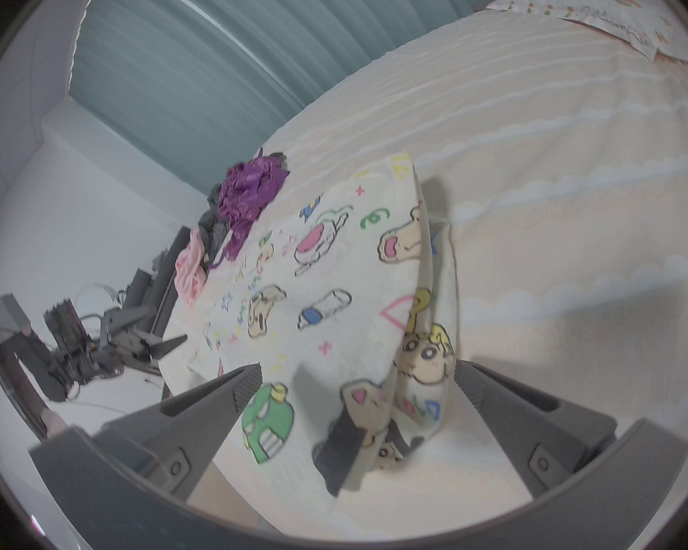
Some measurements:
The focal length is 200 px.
Quick one: the surface at (518, 163) nearer the lens than the surface at (167, 253)?
Options: Yes | No

Yes

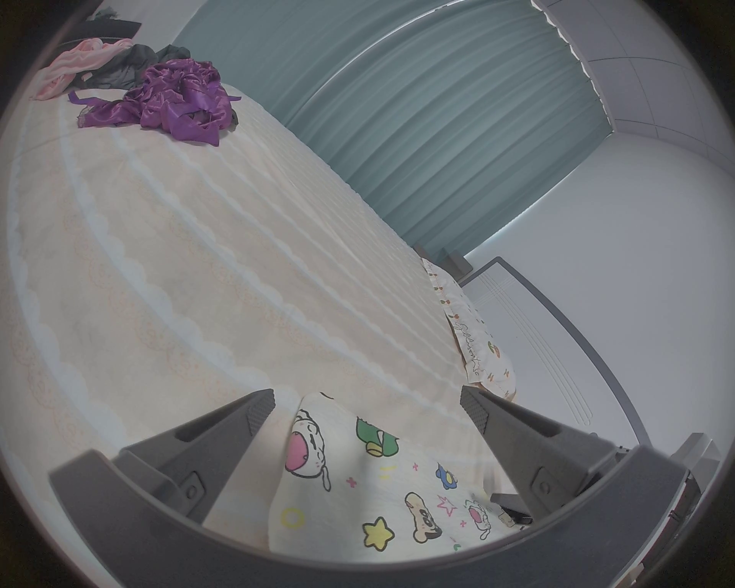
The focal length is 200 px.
Quick one: the surface at (291, 179) nearer the lens than the surface at (477, 214)?
Options: Yes | No

Yes

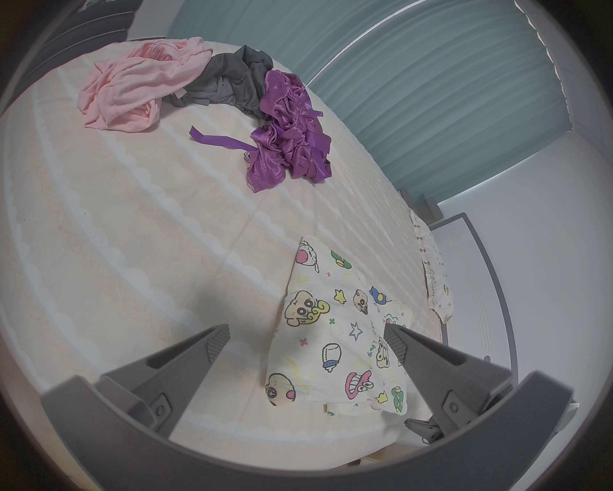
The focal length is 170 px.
Quick one: the surface at (183, 269) nearer the lens than the surface at (310, 306)?
Options: Yes | No

Yes

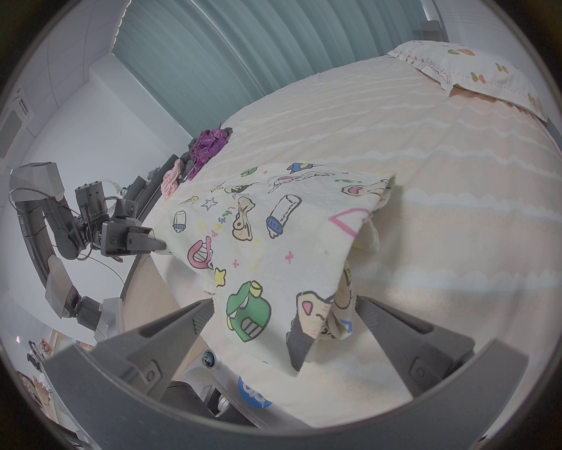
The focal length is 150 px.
Quick one: the surface at (346, 93) nearer the lens than the surface at (363, 256)?
Options: No | Yes

No

